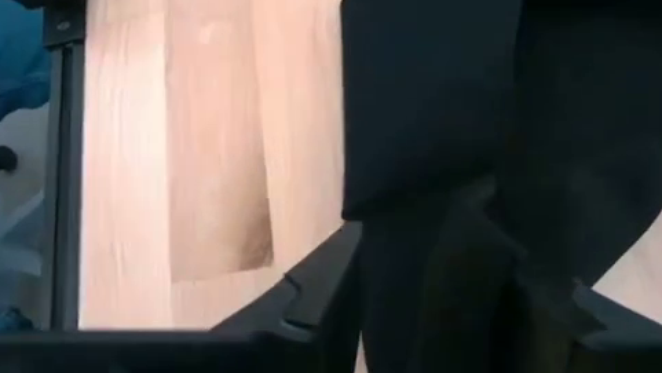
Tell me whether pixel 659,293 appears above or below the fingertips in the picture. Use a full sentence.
In the picture, pixel 659,293 is below the fingertips.
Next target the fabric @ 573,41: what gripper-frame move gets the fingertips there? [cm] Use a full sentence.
In gripper coordinates, the offset from the fingertips to the fabric @ 573,41 is 7 cm to the right, 4 cm up and 9 cm forward.
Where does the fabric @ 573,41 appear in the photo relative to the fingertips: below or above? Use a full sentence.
In the photo, the fabric @ 573,41 is above the fingertips.
